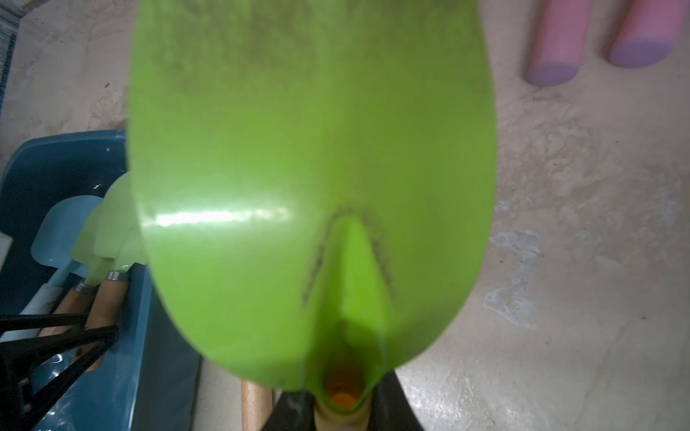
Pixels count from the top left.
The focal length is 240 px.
Quick one: depth of the spot at pixel [60, 254]? Report lengths in cm. Answer in a sentence.
The camera sees the spot at pixel [60, 254] at a depth of 27.7 centimeters.

Quick one: depth of the spot at pixel [531, 37]? Report lengths in cm. Answer in a sentence.
The camera sees the spot at pixel [531, 37] at a depth of 17.5 centimeters.

Quick one: depth of the spot at pixel [613, 137]? Report lengths in cm. Answer in a sentence.
The camera sees the spot at pixel [613, 137] at a depth of 15.3 centimeters.

Quick one: depth of the spot at pixel [541, 332]? Report lengths in cm. Answer in a sentence.
The camera sees the spot at pixel [541, 332] at a depth of 15.3 centimeters.

Quick one: depth of the spot at pixel [625, 144]? Report lengths in cm. Answer in a sentence.
The camera sees the spot at pixel [625, 144] at a depth of 15.1 centimeters.

